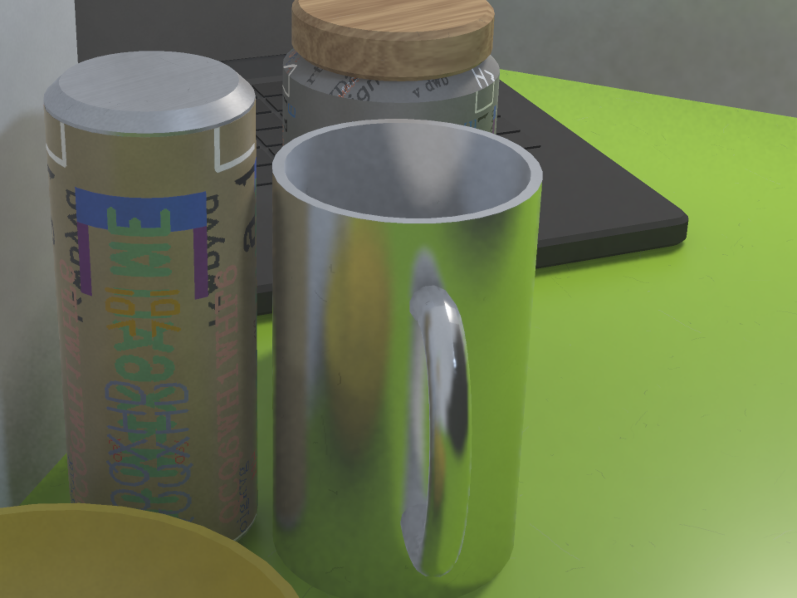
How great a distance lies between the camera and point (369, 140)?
0.458m

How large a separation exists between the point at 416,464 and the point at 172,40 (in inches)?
15.43

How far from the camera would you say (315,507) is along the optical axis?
444 millimetres

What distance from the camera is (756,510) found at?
0.497m

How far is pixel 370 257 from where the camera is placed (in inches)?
15.89

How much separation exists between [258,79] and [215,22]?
3.3cm

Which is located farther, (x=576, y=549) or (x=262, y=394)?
(x=262, y=394)

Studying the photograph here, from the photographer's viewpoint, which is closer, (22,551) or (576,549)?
(22,551)

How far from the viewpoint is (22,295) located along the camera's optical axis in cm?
46.7

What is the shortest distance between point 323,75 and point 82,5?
0.294 metres

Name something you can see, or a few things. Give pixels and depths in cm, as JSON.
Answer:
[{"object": "can", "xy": [157, 284], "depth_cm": 41.8}]

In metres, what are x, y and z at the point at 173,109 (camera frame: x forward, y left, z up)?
(0.403, 0.054, 0.046)

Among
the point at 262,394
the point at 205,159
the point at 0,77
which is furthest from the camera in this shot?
the point at 262,394

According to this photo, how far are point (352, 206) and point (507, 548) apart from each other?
10.5cm

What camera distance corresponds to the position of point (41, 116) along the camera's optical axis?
461 millimetres

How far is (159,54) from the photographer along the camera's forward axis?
17.26 inches

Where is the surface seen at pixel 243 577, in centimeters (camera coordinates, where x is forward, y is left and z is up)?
(39.8, 3.7, -6.6)

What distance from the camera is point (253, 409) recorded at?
0.459 metres
